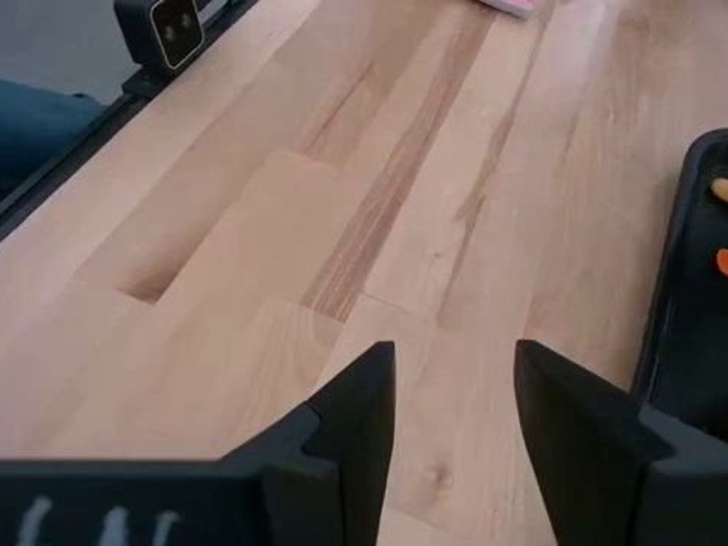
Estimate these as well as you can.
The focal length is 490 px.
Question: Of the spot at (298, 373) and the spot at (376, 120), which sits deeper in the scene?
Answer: The spot at (376, 120) is deeper.

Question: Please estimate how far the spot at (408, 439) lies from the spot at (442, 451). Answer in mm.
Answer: About 17 mm apart.

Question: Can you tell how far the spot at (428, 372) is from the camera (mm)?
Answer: Approximately 252 mm.

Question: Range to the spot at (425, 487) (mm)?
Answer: Somewhere near 223 mm.

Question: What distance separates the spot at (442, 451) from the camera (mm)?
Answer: 232 mm, roughly.

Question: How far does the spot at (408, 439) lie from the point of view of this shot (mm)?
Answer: Its depth is about 234 mm.

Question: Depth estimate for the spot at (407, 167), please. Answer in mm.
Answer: About 327 mm from the camera.

